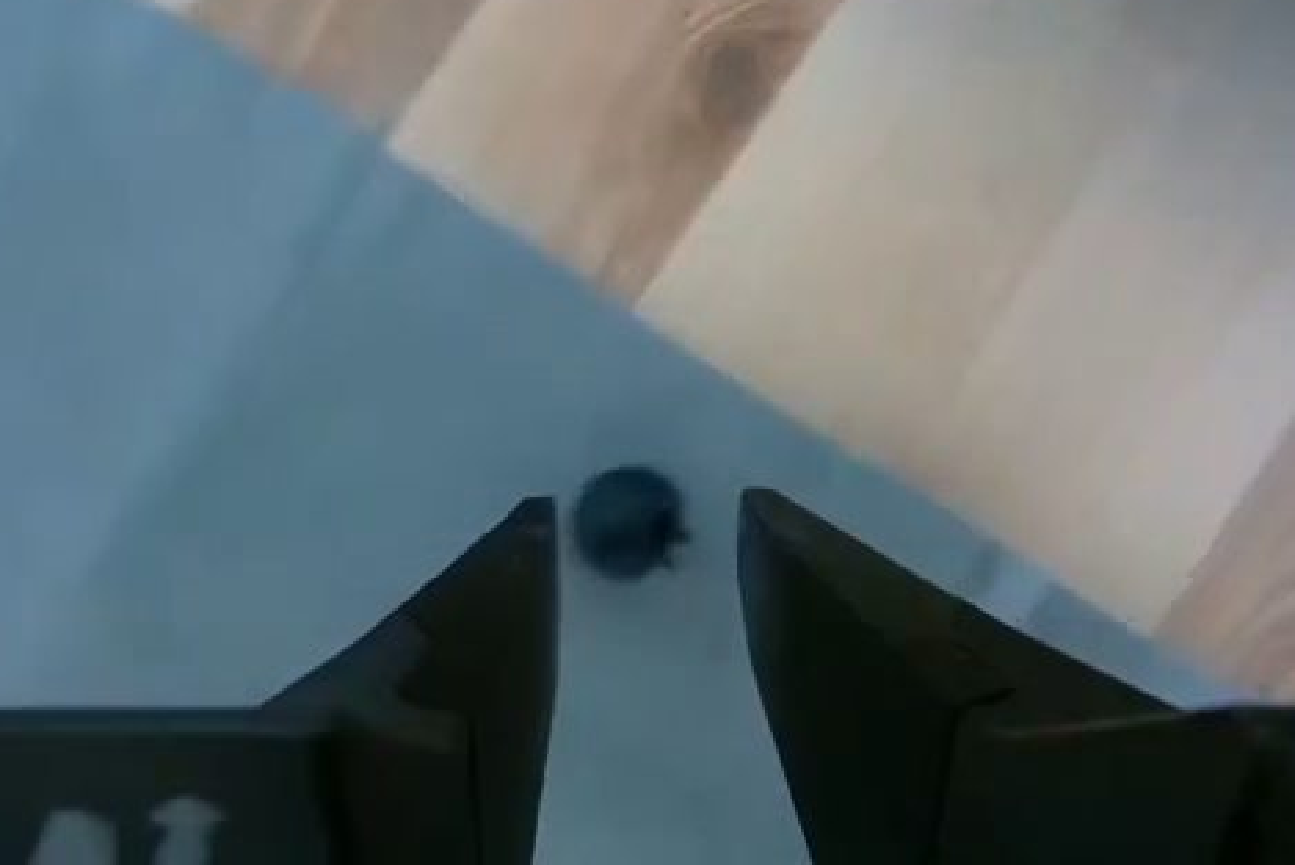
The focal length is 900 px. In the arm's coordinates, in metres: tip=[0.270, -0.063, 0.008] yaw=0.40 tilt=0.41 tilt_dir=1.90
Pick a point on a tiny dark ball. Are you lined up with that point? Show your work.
Tiny dark ball: at (628, 531)
Going straight down, the gripper lands at: (628, 516)
Gap right in the image ≈ 0.000 m
Gap up in the image ≈ -0.002 m
Image right, in the arm's axes = (cos(yaw), sin(yaw)) = (cos(0.40), sin(0.40)) = (0.921, 0.389)
Image up, in the arm's axes = (-sin(yaw), cos(yaw)) = (-0.389, 0.921)
Move = gap right · image right + gap up · image up = 0.000 · (0.921, 0.389) + (-0.002) · (-0.389, 0.921) = (0.001, -0.002) m
Goal = tip + move = (0.270, -0.063) + (0.001, -0.002) = (0.271, -0.065) m
Length of the move = √(0.001² + (-0.002)²) = 0.002 m
Lined up (within 0.02 m)? 0.002 < 0.02, so yes
